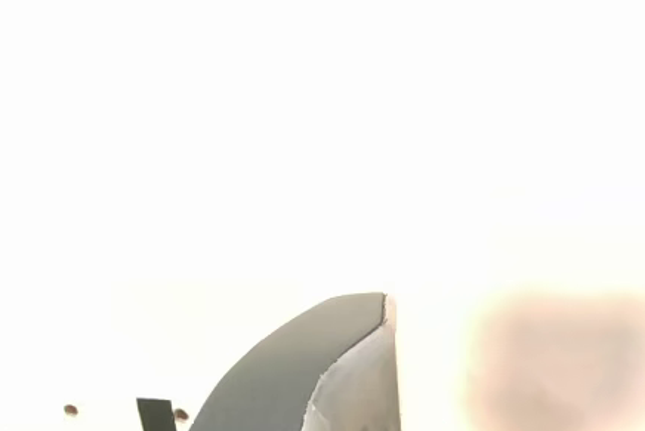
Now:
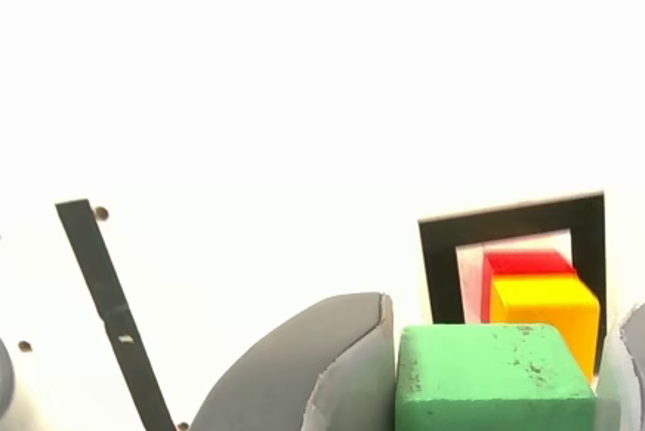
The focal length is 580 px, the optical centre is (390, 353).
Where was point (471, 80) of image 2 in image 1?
[577, 380]
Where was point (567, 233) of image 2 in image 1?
out of view
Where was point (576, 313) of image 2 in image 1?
out of view
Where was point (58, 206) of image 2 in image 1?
[139, 400]
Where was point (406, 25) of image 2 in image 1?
[523, 321]
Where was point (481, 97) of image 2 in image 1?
[583, 395]
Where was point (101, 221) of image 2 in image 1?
[179, 421]
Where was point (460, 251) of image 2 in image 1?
out of view
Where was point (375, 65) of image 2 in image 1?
[483, 348]
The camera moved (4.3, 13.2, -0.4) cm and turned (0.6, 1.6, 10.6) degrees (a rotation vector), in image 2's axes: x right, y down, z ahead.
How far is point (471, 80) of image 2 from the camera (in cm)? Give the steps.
Match in image 1: (577, 380)
Lens distortion: small
Corrected for the turn = (577, 380) rotated by (-0.6, -1.6, -10.6) degrees = (562, 353)
Shift in y = 353 - 80 = 273 px
Pixels from centre = 353 - 353 = 0 px
Depth = (focal length × move down - pixels from centre × move ahead) / shift = (580 × 13.2 - 0 × (-0.4)) / 273 = (7656 - 0) / 273 = 7656 / 273 = 28.0 cm
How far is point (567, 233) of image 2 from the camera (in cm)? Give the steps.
Match in image 1: out of view, so can't triangulate
Estimated depth ≈ 30.9 cm
